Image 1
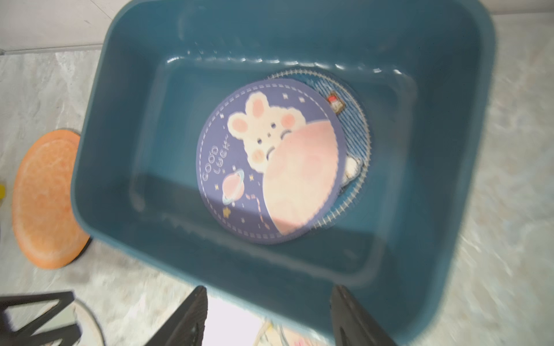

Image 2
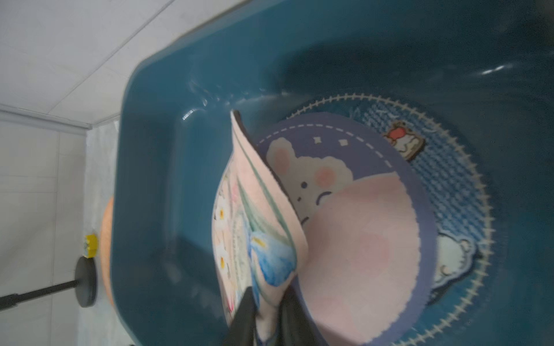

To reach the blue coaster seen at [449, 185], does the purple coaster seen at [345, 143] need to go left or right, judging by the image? Right.
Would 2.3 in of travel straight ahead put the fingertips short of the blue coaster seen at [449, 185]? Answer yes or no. No.
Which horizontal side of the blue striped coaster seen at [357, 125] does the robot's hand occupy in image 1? Left.
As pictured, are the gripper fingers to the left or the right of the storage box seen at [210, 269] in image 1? Right.
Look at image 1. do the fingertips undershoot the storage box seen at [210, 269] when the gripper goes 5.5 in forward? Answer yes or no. No.
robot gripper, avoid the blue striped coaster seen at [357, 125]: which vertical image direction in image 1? Down.
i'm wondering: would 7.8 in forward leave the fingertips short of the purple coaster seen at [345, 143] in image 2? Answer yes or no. No.
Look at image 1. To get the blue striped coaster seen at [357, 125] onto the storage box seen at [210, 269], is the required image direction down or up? Down.
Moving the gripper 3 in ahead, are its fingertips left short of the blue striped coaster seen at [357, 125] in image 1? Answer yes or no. Yes.
